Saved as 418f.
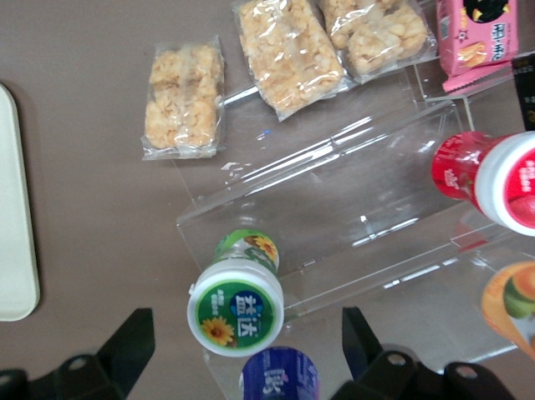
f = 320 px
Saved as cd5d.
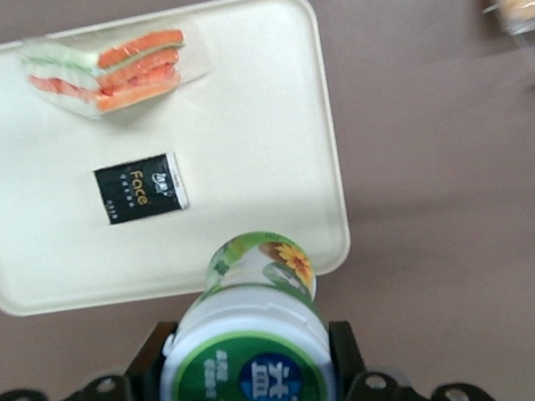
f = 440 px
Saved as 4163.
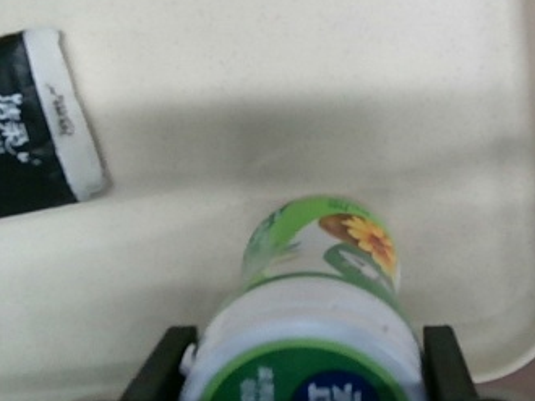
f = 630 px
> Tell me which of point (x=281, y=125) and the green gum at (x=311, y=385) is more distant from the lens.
Point (x=281, y=125)
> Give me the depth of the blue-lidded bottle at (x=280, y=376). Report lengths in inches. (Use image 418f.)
About 7.2 inches
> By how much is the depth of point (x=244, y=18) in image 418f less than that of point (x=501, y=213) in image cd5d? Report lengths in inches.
5.1 inches
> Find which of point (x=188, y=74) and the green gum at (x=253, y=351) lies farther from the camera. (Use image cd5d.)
Point (x=188, y=74)
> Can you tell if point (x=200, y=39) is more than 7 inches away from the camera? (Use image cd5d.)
Yes
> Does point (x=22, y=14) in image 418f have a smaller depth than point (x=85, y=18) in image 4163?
No
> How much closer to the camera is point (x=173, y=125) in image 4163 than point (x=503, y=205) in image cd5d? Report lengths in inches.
7.8 inches
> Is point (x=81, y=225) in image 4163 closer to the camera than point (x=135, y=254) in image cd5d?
Yes
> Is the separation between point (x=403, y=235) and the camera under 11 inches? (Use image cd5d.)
No
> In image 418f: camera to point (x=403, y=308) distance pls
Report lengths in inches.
About 8.4 inches
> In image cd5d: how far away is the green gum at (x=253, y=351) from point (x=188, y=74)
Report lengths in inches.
About 13.1 inches
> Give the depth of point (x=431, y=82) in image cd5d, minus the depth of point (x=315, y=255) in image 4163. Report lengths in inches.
8.9 inches
